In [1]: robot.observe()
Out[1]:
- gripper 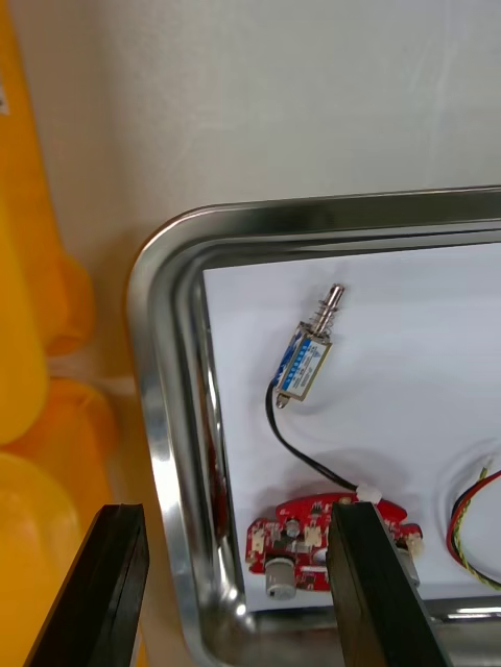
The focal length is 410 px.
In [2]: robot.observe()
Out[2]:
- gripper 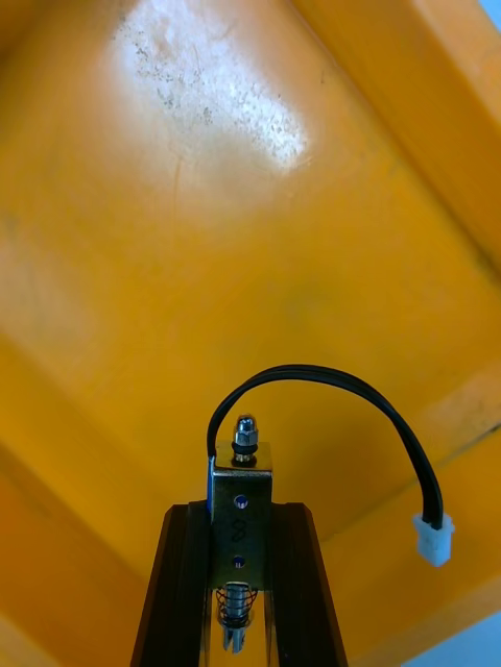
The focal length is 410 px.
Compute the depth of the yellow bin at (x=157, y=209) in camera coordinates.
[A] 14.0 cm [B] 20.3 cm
[B] 20.3 cm
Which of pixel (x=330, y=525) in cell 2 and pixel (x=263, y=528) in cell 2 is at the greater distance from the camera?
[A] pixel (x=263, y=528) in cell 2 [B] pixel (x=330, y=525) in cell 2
[B] pixel (x=330, y=525) in cell 2
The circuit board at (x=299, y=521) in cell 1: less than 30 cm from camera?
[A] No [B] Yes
[B] Yes
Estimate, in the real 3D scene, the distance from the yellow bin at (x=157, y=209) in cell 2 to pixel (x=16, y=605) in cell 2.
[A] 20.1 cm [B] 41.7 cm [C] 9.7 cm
[A] 20.1 cm
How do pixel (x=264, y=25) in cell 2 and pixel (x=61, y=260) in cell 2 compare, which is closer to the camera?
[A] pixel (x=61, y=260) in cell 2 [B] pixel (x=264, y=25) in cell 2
[B] pixel (x=264, y=25) in cell 2
